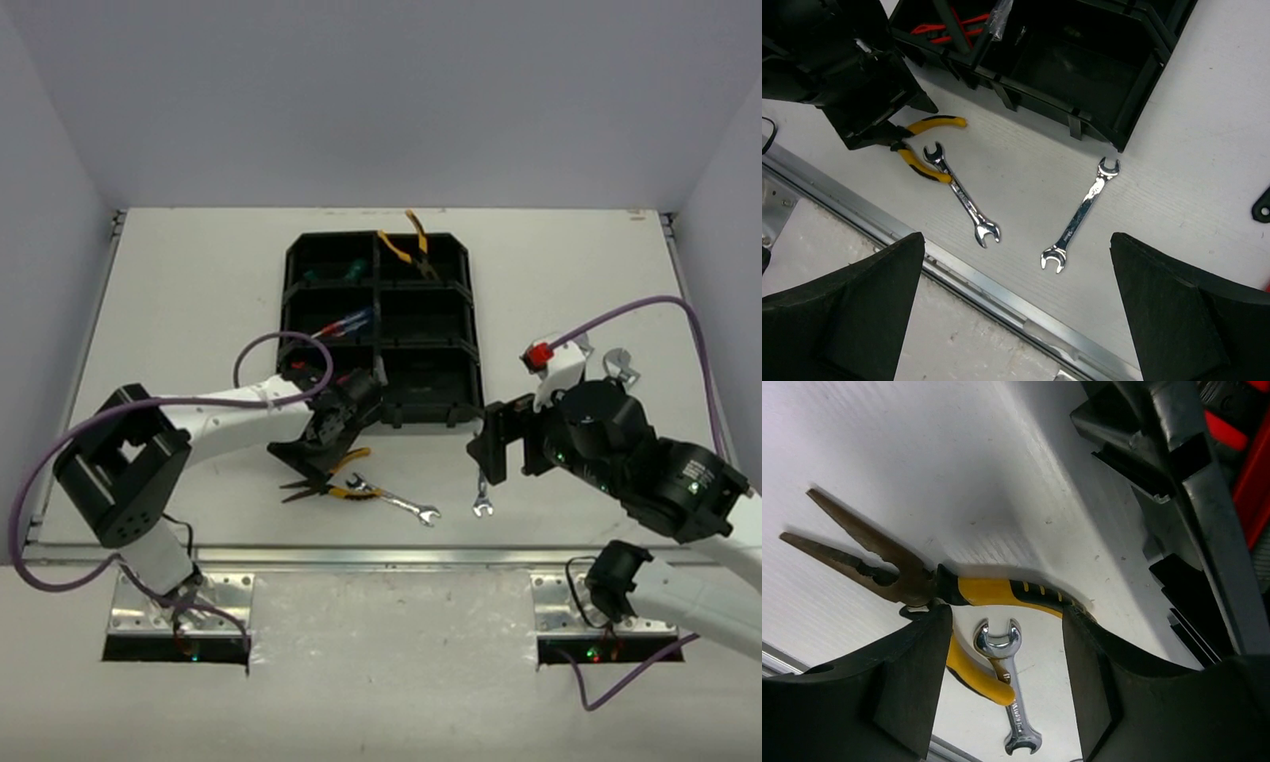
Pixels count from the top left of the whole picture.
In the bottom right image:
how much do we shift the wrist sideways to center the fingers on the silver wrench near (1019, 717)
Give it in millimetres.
Right: 7 millimeters
